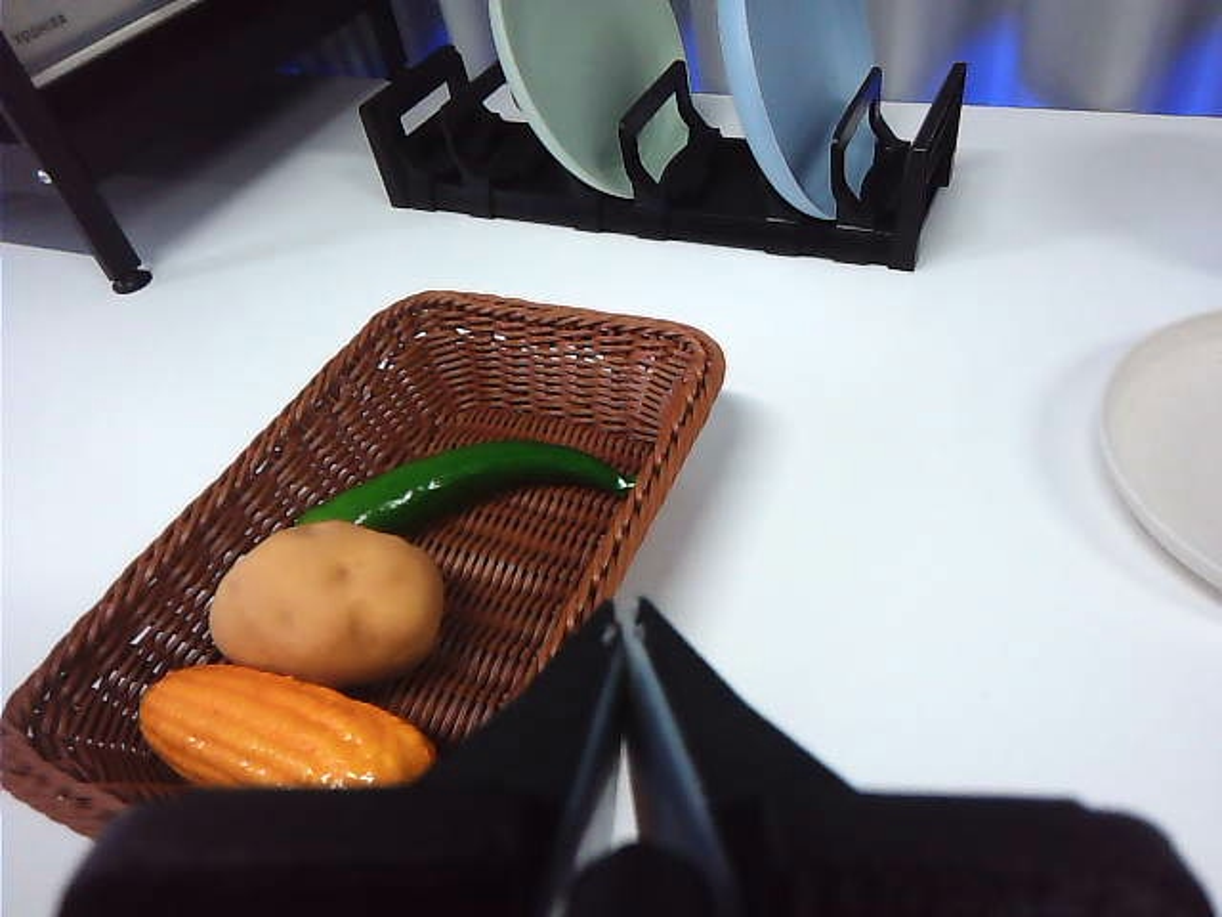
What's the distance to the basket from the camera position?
48.1 centimeters
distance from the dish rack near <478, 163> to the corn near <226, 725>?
48.9 centimeters
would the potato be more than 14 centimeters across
No
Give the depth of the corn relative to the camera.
30.2 centimeters
